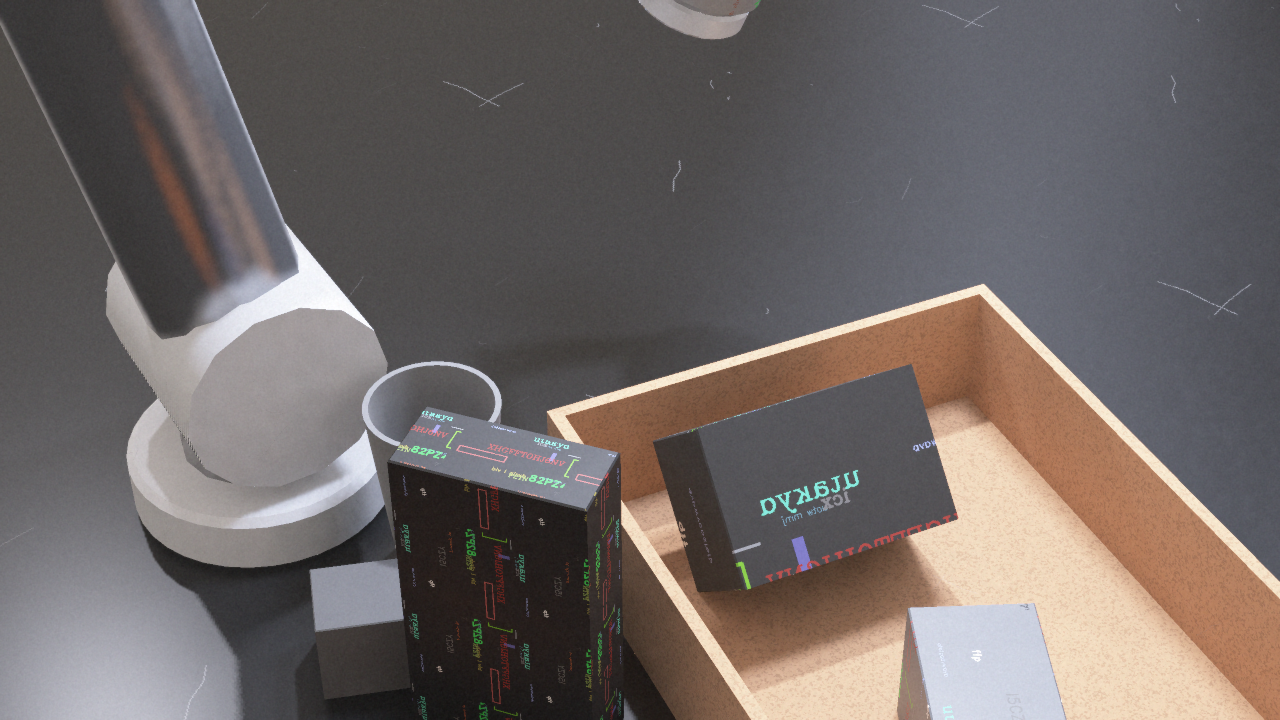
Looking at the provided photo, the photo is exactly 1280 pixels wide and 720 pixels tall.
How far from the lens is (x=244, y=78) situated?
147.4 centimetres

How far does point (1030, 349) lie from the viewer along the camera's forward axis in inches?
43.71

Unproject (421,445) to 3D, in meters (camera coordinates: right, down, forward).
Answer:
(-0.094, 0.037, 0.903)

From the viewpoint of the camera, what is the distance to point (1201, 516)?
100.4 cm

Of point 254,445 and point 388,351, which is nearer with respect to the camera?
point 254,445

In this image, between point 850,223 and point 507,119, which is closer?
point 850,223

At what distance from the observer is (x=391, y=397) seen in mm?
1055

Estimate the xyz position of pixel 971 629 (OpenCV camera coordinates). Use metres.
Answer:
(0.150, 0.122, 0.949)

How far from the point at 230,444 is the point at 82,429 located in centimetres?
17.9

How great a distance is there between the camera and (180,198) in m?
0.963

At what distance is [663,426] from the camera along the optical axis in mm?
1100

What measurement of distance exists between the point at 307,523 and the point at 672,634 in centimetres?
21.5

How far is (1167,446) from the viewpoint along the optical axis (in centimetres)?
115.9

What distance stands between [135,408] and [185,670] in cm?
21.1

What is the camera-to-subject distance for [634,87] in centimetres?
146.2

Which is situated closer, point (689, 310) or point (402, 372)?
point (402, 372)

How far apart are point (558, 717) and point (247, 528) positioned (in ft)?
0.687
